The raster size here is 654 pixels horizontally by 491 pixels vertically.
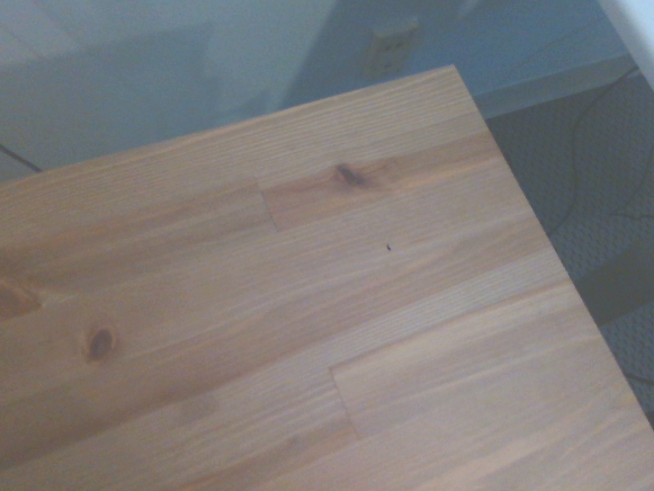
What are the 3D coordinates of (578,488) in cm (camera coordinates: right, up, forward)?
(15.1, -14.6, 41.4)

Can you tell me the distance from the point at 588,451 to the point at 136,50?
0.629 metres

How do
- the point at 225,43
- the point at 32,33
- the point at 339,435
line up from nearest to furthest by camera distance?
the point at 339,435 < the point at 32,33 < the point at 225,43

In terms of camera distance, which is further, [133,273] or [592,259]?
[592,259]

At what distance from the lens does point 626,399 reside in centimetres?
43.9

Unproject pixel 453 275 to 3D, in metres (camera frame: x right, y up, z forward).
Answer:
(0.083, -0.020, 0.450)

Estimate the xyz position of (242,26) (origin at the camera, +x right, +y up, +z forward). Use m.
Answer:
(-0.101, 0.263, 0.819)

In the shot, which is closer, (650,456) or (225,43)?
(650,456)

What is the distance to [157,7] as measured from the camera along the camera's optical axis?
73.2cm

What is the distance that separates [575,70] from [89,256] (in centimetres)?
119.7

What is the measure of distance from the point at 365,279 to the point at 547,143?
1.104 metres

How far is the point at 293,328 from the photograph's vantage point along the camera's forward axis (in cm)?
42.0

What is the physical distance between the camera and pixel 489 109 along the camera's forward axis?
4.499 feet

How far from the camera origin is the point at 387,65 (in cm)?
104.7

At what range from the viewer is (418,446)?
1.335 ft

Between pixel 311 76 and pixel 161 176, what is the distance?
1.915 feet

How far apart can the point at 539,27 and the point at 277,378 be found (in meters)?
0.930

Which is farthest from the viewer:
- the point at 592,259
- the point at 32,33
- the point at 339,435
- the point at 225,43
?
the point at 592,259

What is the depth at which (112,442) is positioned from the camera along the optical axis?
38.1 cm

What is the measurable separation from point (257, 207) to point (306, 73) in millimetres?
574

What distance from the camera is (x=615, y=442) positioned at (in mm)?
428

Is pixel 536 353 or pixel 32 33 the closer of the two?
pixel 536 353

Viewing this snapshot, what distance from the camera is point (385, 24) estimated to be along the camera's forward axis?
93.8 cm
